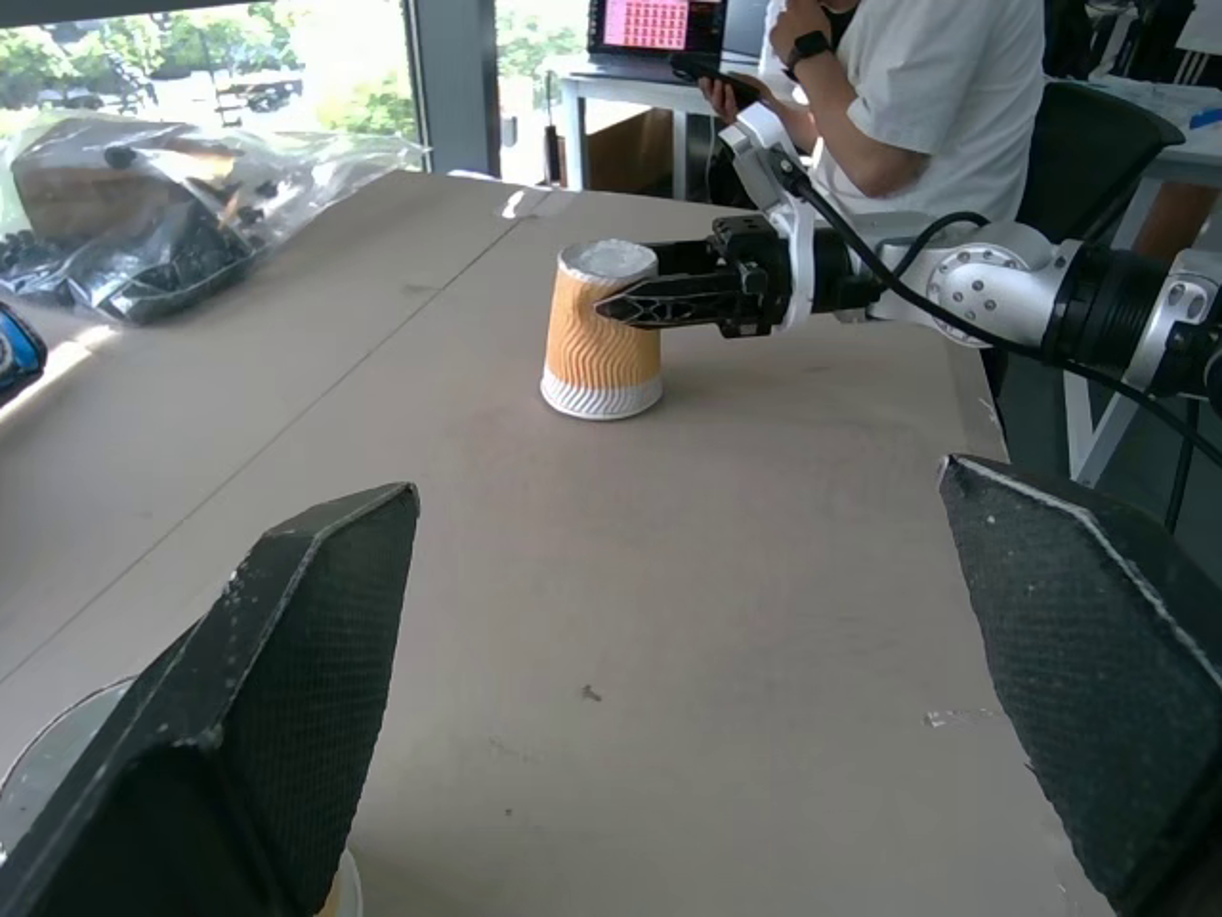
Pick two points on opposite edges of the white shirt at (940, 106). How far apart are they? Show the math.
Actual size: about 23.2 cm
Edges: (854, 104), (1038, 110)
Apparent size = sqrt((1038 - 854)^2 + (110 - 104)^2) = 184 px
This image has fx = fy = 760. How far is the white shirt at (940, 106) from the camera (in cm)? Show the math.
Distance from the camera = focal length * actual size / apparent size = 760 * 23.2 / 184 = 95.8 cm
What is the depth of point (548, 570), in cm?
33.2
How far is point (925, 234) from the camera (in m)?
0.385
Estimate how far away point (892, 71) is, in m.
0.972
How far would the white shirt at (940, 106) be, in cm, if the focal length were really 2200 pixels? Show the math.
Distance from the camera = focal length * actual size / apparent size = 2200 * 23.2 / 184 = 277.4 cm
